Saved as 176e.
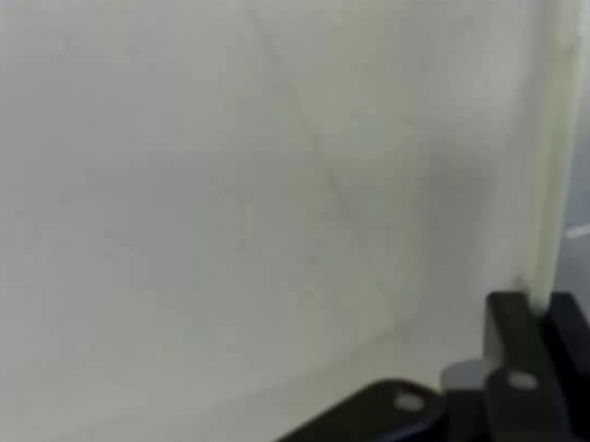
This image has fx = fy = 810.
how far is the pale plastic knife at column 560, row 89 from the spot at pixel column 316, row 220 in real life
I get 5.5 centimeters.
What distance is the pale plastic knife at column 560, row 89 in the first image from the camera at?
Roughly 15.2 centimeters from the viewpoint.
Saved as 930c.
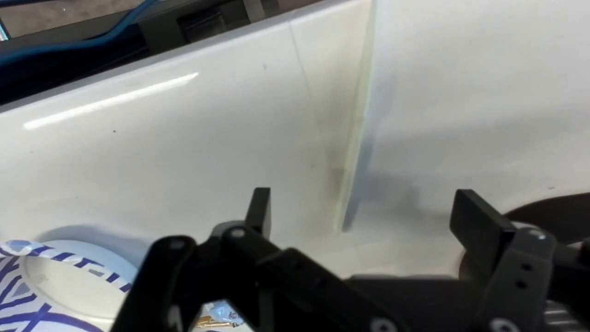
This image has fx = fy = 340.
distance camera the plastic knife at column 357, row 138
19.2 centimeters.
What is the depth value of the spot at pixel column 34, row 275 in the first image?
17.5 centimeters, roughly.
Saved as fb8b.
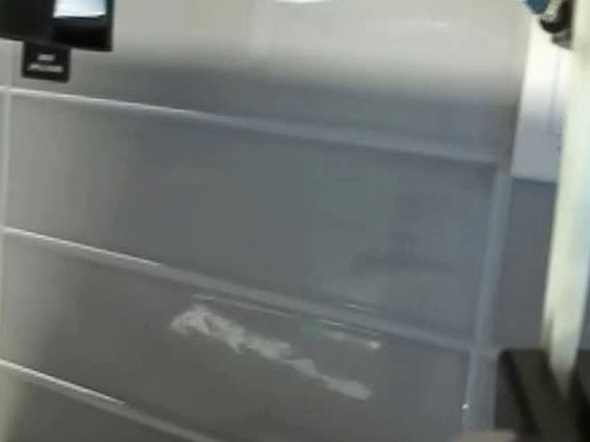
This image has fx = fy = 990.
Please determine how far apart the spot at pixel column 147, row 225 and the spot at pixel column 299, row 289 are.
They're about 12.6 centimeters apart.
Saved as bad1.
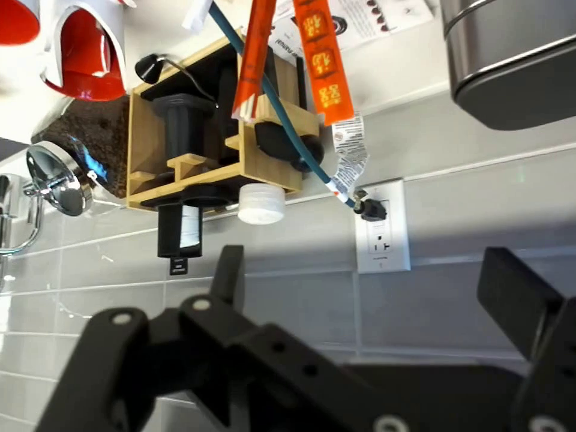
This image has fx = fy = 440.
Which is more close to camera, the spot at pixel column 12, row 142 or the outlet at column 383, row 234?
The outlet at column 383, row 234 is nearer.
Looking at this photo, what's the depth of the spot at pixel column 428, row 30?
55.1 centimeters.
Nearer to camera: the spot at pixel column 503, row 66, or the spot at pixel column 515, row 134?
The spot at pixel column 503, row 66, I think.
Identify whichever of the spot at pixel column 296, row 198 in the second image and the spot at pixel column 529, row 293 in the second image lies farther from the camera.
The spot at pixel column 296, row 198 in the second image is farther.
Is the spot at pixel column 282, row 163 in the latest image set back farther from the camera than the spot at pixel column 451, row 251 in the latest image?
Yes.
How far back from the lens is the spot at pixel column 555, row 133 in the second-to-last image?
It's about 49.1 centimeters away.
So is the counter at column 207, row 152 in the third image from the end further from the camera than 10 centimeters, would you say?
Yes.
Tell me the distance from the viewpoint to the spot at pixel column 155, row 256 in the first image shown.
The camera is 17.3 centimeters from the spot at pixel column 155, row 256 in the first image shown.
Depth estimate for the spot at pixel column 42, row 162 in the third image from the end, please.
Around 22.2 centimeters.
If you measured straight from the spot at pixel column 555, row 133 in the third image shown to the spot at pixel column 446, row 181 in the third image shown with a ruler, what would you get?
Just about 6.7 centimeters.
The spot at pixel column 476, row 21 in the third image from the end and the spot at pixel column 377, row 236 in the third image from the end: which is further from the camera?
the spot at pixel column 377, row 236 in the third image from the end
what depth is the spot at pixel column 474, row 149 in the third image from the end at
Depth: 19.1 centimeters.
